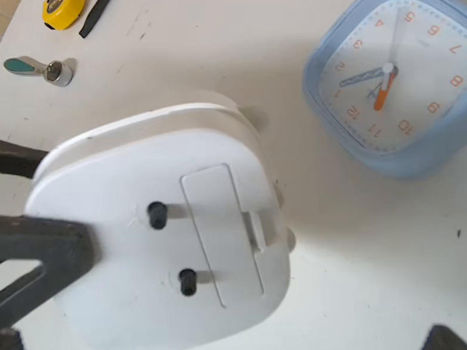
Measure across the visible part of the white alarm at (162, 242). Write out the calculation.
Physical span ≈ 8.7 cm
Edges: (124, 117), (195, 346)
Span in the image = √((195 - 124)² + (346 - 117)²) = 240 px
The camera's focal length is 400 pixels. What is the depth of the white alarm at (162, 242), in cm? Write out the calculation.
Distance = focal length · physical span / span in the image = 400 · 8.7 / 240 = 14.5 cm
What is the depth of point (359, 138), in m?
0.221
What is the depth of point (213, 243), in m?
0.140
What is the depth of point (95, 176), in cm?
13.4
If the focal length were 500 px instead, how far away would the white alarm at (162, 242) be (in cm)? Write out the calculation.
Distance = focal length · physical span / span in the image = 500 · 8.7 / 240 = 18.1 cm
